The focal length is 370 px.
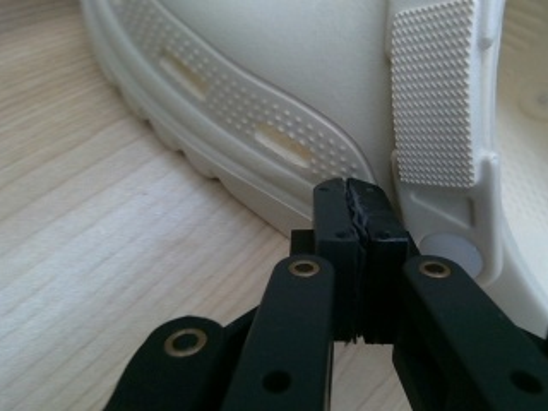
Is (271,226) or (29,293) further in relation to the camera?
(271,226)

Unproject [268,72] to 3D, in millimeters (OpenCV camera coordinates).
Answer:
(-1, -34, 97)

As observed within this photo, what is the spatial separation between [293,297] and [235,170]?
0.214ft

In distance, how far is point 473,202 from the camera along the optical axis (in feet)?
0.26

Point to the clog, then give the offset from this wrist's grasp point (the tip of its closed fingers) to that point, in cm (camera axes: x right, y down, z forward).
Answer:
(305, 77), offset (-1.2, -3.4, -1.8)

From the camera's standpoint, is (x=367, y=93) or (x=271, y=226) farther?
(x=271, y=226)

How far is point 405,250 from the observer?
0.07 m

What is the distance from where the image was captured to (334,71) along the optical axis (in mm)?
88

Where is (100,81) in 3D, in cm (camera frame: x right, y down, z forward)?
(-6.4, -4.6, 14.4)

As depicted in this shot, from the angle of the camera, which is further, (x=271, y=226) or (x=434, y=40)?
(x=271, y=226)

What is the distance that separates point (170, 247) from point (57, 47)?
0.284 feet

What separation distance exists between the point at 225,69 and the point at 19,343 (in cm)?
9.8

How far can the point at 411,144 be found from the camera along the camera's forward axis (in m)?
0.08

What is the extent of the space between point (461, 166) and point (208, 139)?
0.253 feet

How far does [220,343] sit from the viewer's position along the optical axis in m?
0.06

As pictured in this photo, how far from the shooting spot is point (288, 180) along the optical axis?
0.11 meters

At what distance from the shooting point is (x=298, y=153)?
9.8 centimetres

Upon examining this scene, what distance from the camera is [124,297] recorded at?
4.83 inches
